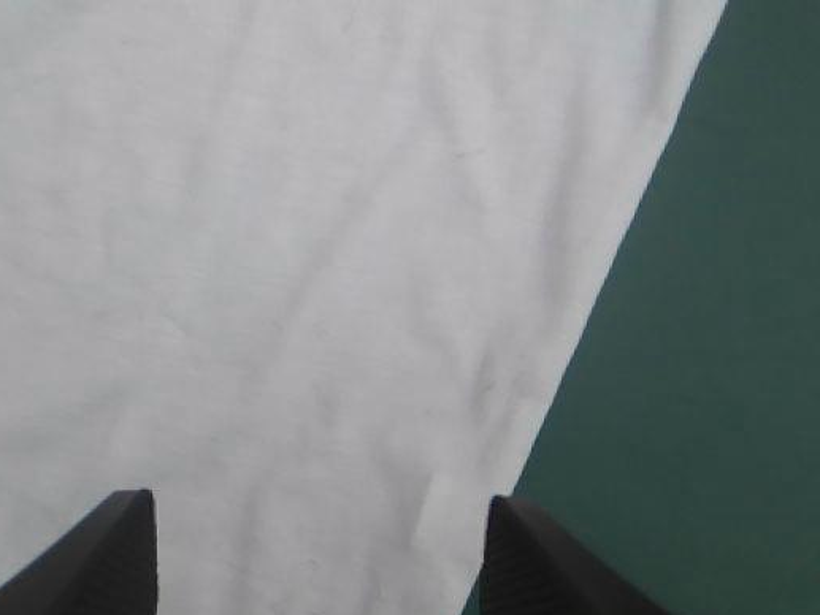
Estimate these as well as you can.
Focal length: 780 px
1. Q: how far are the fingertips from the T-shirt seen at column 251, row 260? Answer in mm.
roughly 135mm
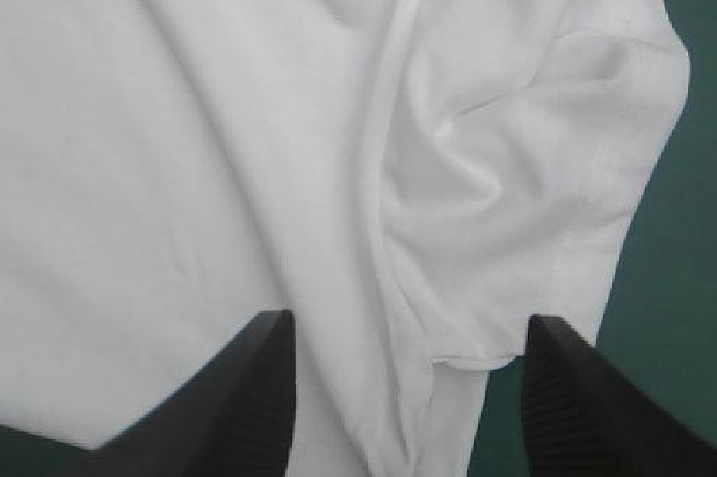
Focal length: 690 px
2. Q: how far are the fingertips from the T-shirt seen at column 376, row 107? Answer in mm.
roughly 153mm
